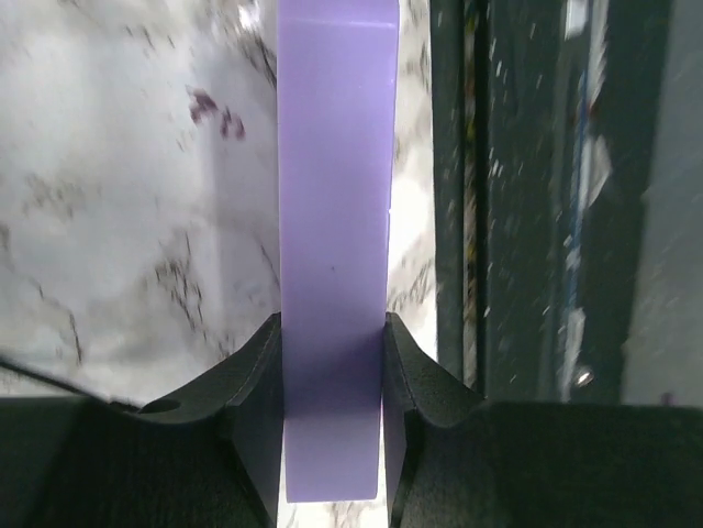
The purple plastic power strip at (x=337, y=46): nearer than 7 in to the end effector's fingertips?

yes

